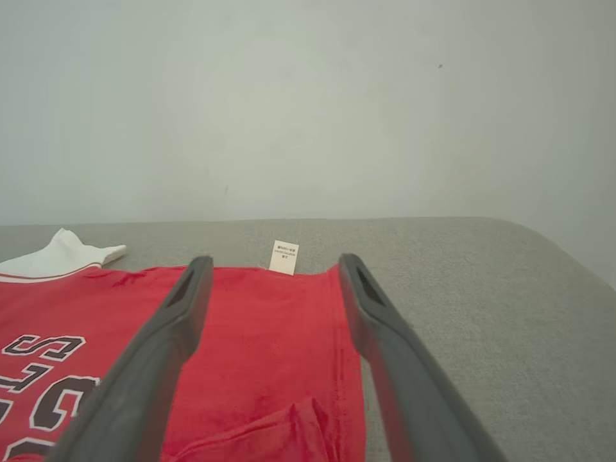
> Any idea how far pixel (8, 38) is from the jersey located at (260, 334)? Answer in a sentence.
As the crow flies, pixel (8, 38) to the jersey located at (260, 334) is 678 millimeters.
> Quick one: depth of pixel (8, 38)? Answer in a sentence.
The camera sees pixel (8, 38) at a depth of 495 millimeters.
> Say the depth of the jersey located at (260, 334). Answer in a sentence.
The camera is separated from the jersey located at (260, 334) by 248 millimeters.
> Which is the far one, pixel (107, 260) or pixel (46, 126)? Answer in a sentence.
Of the pair pixel (107, 260) and pixel (46, 126), the one farther out is pixel (46, 126).
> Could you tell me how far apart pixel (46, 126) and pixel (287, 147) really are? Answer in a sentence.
From pixel (46, 126) to pixel (287, 147) it is 458 millimeters.
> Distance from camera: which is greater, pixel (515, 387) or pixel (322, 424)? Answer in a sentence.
In this photo, of pixel (515, 387) and pixel (322, 424), the more distant one is pixel (515, 387).
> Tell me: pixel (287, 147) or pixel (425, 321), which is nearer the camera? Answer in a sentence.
Of pixel (287, 147) and pixel (425, 321), nearest the camera position is pixel (425, 321).
